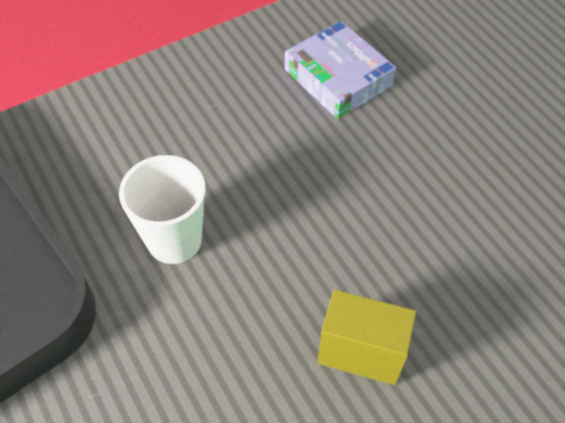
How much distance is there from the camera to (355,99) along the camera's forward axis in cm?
71.1

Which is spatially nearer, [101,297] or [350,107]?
[101,297]

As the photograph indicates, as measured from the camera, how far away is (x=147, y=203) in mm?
616

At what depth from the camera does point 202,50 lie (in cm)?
77.0

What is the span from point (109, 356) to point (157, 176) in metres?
0.156

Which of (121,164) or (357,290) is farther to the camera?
(121,164)

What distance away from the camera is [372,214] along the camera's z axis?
65.6cm

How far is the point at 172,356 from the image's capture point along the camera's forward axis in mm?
580

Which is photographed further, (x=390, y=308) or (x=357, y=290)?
(x=357, y=290)

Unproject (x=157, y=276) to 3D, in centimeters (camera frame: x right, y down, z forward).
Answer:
(-11.0, 5.7, 62.0)

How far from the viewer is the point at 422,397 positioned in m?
0.562

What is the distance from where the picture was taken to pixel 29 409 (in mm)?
555

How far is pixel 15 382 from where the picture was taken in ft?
1.804

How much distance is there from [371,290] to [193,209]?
173 millimetres

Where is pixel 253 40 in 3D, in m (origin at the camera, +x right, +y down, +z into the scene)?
(-0.032, -0.189, 0.779)

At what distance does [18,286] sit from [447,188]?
1.317 ft

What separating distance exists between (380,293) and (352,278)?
2.8 cm
